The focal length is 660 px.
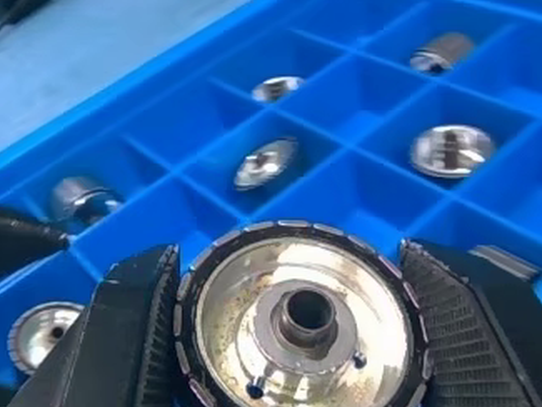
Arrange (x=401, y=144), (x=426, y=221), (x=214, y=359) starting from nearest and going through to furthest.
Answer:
(x=214, y=359), (x=426, y=221), (x=401, y=144)

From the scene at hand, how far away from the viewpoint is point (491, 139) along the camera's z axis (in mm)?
285

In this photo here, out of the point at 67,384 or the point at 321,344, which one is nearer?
the point at 67,384

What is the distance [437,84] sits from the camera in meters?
0.30

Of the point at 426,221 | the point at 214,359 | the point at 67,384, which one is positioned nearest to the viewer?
the point at 67,384

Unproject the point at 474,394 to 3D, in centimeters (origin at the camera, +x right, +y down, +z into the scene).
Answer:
(2.4, 2.2, 7.9)

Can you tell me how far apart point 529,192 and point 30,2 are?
0.45m

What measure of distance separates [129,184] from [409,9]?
17.4 centimetres

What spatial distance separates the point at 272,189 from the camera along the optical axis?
0.30m

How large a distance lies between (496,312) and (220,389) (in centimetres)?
3.5

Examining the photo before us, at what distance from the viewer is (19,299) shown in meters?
0.25

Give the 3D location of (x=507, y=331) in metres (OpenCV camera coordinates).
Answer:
(0.026, 0.014, 0.077)

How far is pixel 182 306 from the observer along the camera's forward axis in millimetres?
92

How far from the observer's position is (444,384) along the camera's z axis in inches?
3.49

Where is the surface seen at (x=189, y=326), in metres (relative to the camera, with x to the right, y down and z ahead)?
(-0.011, 0.017, 0.091)

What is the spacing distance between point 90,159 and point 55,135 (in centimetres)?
2.1

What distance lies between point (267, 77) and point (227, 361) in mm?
290

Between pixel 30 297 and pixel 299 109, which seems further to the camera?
pixel 299 109

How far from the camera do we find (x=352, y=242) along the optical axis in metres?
0.10

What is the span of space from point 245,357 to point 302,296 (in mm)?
12

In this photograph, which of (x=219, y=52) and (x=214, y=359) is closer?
(x=214, y=359)

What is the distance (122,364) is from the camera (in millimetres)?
71

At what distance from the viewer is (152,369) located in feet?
0.24
